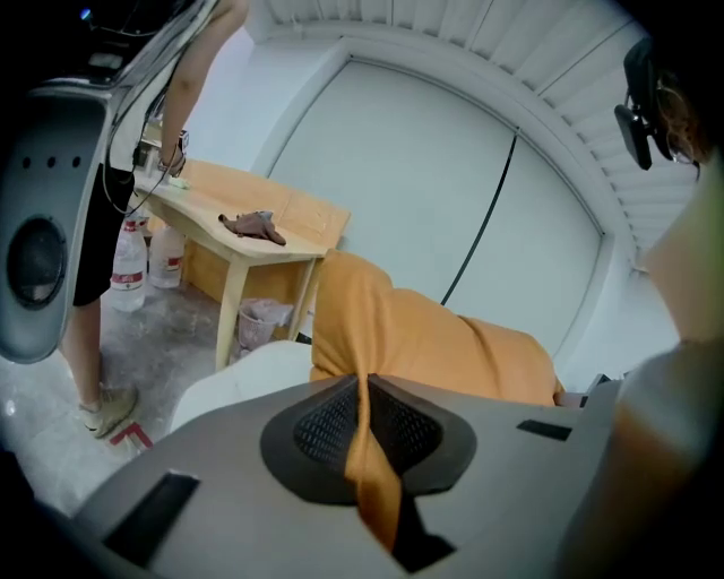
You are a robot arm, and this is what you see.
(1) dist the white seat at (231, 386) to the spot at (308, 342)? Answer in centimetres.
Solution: About 89.3 cm.
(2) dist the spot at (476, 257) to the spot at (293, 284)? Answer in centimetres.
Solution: About 137.5 cm.
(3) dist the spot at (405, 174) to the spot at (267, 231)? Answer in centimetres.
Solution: About 116.0 cm.
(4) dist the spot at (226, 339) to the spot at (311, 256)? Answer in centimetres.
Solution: About 37.4 cm.
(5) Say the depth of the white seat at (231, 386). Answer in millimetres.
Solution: About 334 mm.
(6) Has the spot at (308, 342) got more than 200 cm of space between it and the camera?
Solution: No.
